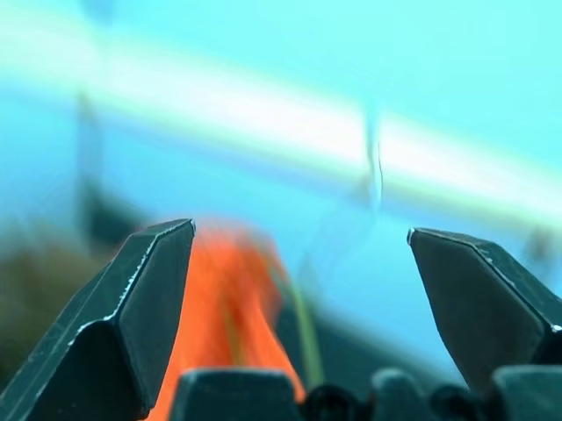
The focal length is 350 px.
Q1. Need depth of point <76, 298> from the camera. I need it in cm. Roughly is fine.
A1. ~6 centimetres

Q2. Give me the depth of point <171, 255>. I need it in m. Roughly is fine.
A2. ~0.09 metres

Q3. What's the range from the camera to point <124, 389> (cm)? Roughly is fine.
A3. ~6 centimetres

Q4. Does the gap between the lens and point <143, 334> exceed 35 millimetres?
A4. Yes

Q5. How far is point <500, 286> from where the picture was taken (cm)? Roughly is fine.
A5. ~7 centimetres

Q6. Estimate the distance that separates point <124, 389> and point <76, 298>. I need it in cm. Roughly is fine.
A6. ~2 centimetres

